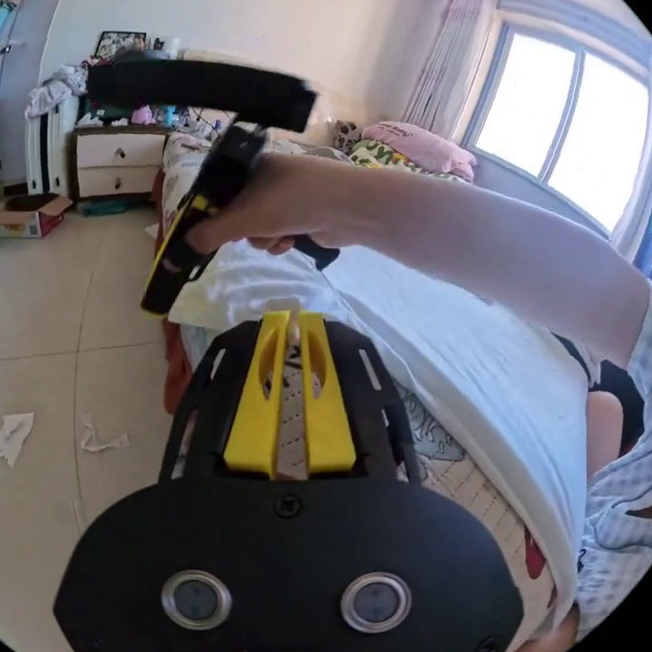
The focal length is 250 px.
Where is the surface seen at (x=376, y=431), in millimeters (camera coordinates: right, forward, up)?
(15, 72, -31)

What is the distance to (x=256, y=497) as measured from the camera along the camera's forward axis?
0.159ft

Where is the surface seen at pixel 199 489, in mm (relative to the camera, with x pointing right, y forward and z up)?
(-28, 47, -39)

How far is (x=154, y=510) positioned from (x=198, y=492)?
12 mm

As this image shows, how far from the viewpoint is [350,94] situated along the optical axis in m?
1.828

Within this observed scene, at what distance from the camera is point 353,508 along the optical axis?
0.160ft

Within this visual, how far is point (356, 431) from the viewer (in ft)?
0.237

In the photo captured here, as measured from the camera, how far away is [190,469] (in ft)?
0.183

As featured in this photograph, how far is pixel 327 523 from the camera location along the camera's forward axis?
45 millimetres

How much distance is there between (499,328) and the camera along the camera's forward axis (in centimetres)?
49.6

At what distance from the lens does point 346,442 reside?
0.226 feet

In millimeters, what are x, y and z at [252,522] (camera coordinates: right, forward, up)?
(-14, 44, -43)

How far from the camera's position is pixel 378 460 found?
0.212 ft
